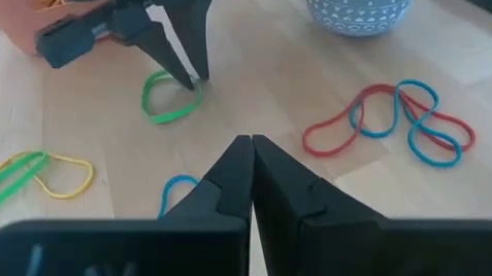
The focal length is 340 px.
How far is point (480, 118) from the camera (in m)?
0.244
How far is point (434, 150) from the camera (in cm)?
22.9
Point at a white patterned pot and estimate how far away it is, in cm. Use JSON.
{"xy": [357, 14], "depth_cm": 28.7}
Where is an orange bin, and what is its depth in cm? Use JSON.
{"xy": [24, 5], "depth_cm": 29.8}
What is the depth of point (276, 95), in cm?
28.1
